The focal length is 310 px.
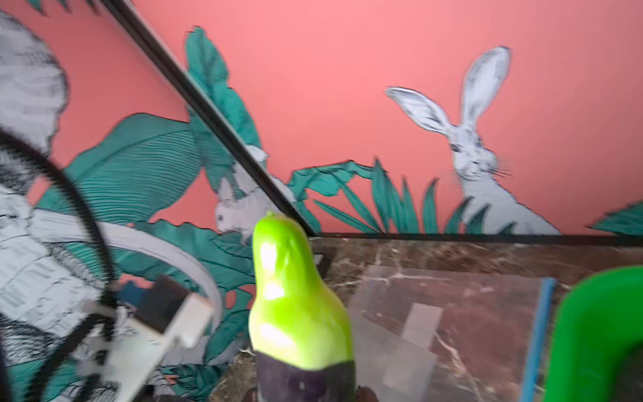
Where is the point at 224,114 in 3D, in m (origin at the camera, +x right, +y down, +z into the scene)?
(-0.243, -0.197, 0.772)

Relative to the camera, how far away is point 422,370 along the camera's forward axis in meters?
0.447

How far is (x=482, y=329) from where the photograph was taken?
1.454ft

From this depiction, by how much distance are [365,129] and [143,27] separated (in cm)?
54.6

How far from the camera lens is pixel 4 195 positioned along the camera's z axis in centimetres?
52.4

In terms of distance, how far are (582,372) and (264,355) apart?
0.359 metres

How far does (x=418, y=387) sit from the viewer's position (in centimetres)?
43.2

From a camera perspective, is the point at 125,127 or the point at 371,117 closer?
the point at 371,117

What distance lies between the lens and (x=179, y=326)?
0.632 ft

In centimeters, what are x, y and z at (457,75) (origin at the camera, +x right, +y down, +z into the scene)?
(17.9, -15.2, 43.1)

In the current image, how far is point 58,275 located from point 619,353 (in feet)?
2.789

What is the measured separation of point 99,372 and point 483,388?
426mm

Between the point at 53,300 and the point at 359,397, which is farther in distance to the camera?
the point at 53,300

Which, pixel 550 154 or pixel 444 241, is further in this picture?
pixel 444 241

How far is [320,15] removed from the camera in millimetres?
477

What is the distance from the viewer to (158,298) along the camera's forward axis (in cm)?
19.5

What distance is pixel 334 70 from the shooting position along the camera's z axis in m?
0.526
